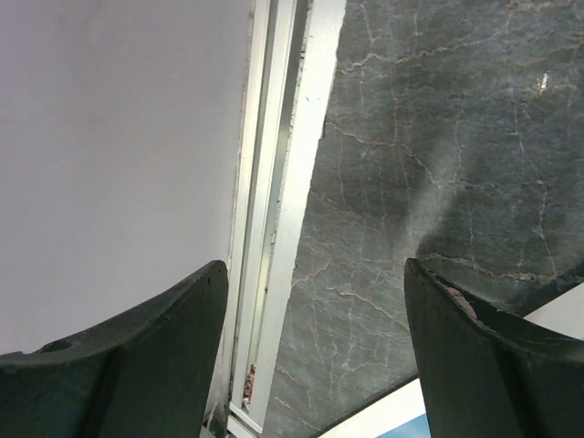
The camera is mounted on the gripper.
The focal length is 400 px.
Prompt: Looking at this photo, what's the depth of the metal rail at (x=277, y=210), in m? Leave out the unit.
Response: 0.214

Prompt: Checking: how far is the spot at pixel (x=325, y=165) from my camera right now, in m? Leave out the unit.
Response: 0.162

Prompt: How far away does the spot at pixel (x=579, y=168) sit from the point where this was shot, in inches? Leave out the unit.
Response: 4.2

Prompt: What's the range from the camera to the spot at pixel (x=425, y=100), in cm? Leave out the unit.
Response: 12.8

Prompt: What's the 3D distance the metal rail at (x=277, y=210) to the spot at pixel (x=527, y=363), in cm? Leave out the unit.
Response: 16.4

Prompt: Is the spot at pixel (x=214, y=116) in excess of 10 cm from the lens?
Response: yes

